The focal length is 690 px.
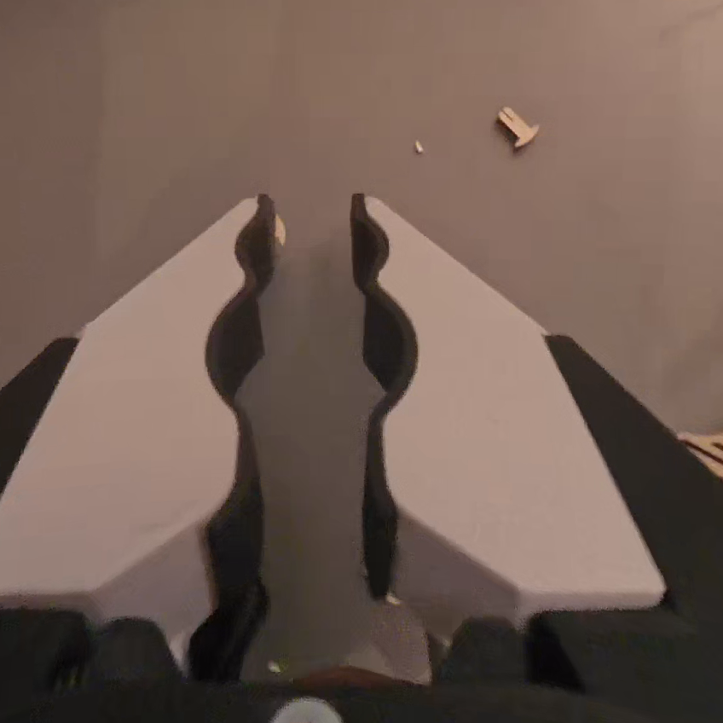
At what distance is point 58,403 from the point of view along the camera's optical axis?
82 mm

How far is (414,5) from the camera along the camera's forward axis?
15.6cm

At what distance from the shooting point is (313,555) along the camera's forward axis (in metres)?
0.174

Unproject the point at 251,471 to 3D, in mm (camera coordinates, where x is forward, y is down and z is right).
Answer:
(77, 11, -13)

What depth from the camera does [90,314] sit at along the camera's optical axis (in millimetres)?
177

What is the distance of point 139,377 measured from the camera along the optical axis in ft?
0.283

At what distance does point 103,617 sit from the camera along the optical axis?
6.5 cm

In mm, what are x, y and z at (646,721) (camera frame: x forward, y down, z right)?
(57, 26, 21)

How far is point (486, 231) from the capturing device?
15.9 centimetres

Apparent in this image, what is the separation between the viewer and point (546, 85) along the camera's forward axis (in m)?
0.153

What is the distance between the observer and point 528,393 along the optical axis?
3.47 inches
